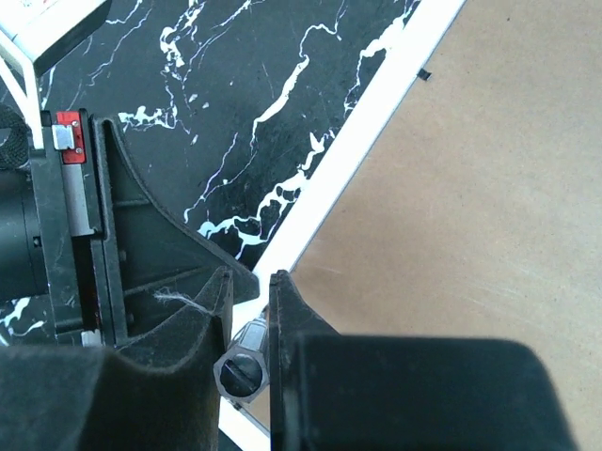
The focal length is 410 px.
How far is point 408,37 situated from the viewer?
20.7 cm

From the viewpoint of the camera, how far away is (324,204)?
0.220 meters

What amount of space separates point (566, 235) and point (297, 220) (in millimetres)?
126

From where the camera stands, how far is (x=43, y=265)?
0.503 feet

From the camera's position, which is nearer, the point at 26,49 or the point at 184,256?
the point at 26,49

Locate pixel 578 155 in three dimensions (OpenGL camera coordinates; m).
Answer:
(0.123, 0.031, -0.188)

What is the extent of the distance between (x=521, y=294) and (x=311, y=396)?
19.2 centimetres

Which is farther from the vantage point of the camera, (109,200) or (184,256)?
(184,256)

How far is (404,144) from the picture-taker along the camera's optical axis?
0.690 feet

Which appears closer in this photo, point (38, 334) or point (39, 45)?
point (39, 45)

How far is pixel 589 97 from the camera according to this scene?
0.615ft

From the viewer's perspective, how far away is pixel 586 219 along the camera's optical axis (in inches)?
7.38

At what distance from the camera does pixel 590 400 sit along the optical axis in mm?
186

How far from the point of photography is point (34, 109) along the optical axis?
14.0cm

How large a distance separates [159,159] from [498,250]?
8.52 inches

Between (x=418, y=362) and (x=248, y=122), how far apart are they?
0.242 meters

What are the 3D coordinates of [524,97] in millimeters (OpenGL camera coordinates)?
(103, 59, -195)
